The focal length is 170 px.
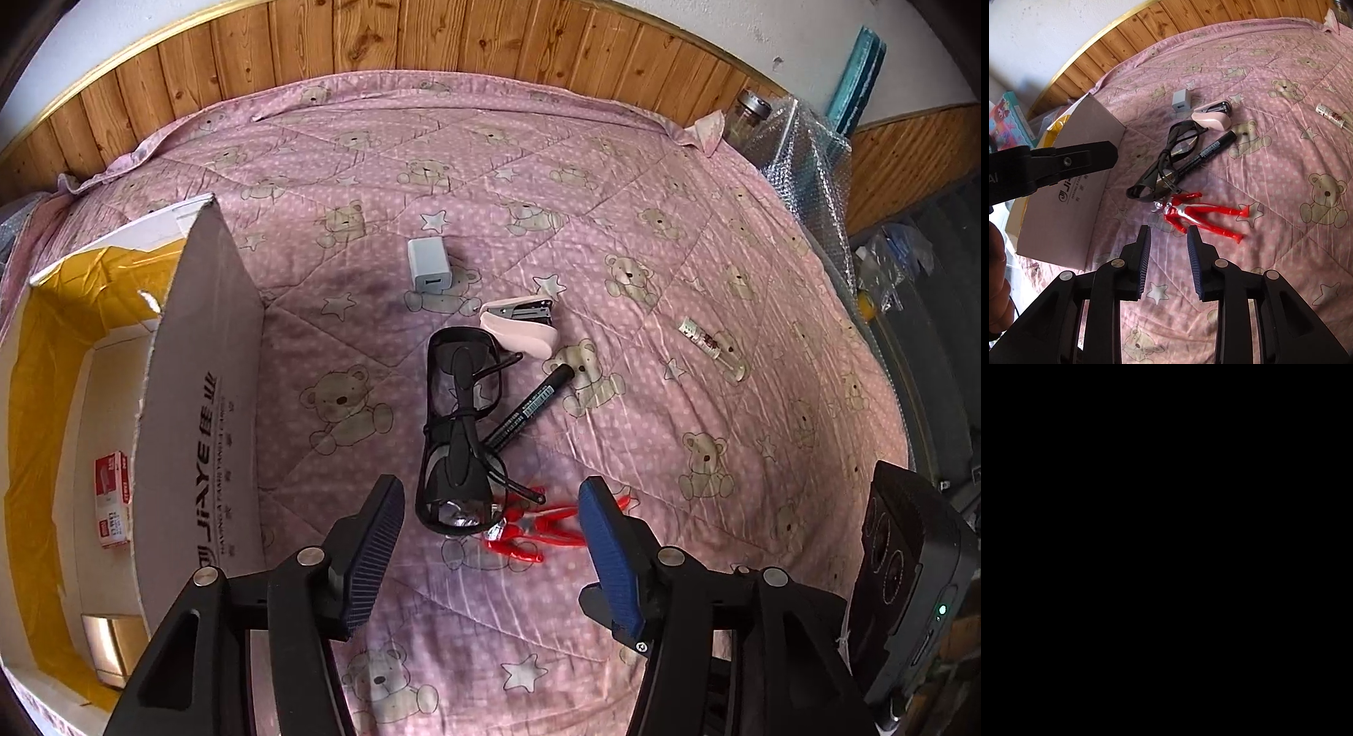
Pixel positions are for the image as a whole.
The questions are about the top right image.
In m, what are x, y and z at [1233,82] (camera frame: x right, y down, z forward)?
(0.116, -0.182, 0.265)

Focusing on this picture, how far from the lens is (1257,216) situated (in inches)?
6.12

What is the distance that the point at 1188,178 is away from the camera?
0.721ft

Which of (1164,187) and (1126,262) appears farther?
(1164,187)

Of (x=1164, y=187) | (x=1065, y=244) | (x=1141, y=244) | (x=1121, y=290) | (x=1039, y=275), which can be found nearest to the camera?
(x=1121, y=290)

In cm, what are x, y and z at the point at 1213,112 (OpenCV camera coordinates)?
(6.2, -10.2, 23.1)

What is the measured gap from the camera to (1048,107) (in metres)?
0.793

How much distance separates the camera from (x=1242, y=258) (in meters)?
0.144

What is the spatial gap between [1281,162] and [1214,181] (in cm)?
8.5

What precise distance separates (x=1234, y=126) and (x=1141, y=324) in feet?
0.932

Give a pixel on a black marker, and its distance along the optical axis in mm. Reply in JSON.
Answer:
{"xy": [1207, 152], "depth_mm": 211}

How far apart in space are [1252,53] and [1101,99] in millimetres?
531

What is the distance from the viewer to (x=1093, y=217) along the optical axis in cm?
27.2

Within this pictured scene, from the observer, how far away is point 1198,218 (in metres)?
0.179

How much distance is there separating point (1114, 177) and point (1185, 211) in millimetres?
173

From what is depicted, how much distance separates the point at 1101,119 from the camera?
11.88 inches

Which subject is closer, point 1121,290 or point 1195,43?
point 1121,290

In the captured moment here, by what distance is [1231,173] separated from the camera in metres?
0.193

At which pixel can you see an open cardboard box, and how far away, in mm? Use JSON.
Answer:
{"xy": [1070, 207], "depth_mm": 234}
